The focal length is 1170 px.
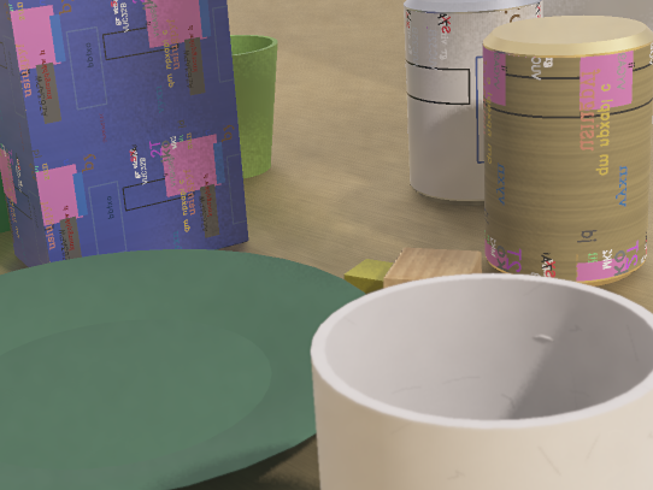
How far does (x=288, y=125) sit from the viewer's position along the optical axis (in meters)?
0.834

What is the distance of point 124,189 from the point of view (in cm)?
56.7

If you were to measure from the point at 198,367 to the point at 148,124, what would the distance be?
0.491 ft

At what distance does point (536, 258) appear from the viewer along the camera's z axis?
525 mm

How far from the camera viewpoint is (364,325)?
0.285 metres

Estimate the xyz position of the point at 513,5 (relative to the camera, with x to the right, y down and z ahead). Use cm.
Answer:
(9.6, -12.3, 60.7)

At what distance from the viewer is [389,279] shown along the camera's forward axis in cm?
46.8

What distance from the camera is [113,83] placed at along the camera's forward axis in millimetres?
549

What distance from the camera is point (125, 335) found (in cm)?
50.0

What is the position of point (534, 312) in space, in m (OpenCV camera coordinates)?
(0.052, 0.017, 0.293)

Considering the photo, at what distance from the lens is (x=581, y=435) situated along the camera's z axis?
0.226 m

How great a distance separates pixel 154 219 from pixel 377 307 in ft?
1.017

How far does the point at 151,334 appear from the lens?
50.0 centimetres

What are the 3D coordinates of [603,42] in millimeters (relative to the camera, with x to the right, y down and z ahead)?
(114, -84, 491)
